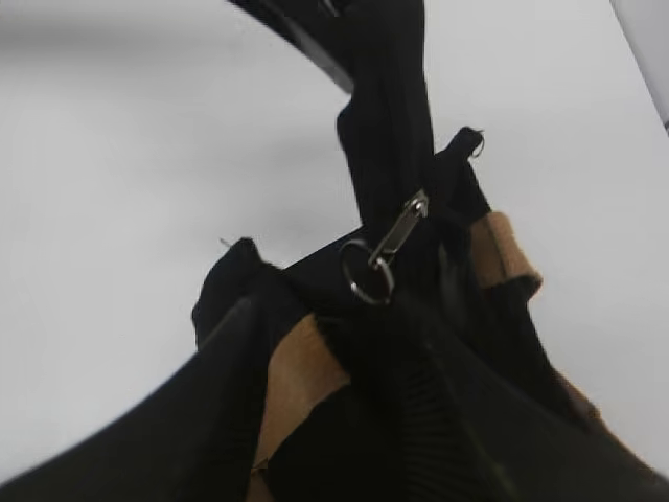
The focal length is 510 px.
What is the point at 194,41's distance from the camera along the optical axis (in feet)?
1.371

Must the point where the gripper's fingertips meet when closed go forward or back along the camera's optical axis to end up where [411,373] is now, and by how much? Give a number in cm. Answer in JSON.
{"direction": "back", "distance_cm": 2.0}

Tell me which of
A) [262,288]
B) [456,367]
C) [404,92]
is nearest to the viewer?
[456,367]

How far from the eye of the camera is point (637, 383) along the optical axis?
1.245 ft

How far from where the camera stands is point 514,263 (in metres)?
0.185

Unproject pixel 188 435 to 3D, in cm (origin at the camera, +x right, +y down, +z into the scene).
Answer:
(-2.0, 2.7, 6.8)

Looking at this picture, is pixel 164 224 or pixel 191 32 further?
pixel 191 32

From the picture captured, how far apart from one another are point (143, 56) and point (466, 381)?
402 millimetres

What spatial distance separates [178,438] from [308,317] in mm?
103

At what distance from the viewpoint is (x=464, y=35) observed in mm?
456

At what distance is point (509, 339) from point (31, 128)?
0.363m

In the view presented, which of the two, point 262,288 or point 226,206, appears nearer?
point 262,288

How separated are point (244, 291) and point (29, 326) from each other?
22.9 cm

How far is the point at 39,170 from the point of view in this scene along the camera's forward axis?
0.369m

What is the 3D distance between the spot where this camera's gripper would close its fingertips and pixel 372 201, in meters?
0.045

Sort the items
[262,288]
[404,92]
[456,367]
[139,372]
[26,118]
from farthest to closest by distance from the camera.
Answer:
[26,118] → [139,372] → [262,288] → [404,92] → [456,367]

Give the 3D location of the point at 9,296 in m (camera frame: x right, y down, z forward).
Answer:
(-0.214, 0.042, 0.339)

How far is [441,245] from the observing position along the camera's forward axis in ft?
0.622

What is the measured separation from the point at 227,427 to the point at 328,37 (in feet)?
0.288

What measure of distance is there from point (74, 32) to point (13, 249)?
0.179 metres

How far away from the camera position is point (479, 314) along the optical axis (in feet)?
0.614

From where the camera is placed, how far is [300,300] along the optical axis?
0.174 meters

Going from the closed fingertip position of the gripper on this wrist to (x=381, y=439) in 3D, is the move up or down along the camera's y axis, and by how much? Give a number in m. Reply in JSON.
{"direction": "down", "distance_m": 0.045}

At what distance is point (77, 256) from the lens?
0.353 m

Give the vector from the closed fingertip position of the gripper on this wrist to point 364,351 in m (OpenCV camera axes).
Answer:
(0.011, 0.015, 0.053)

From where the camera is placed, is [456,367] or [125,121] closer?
[456,367]

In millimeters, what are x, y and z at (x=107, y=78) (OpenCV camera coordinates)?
(-177, -118, 398)
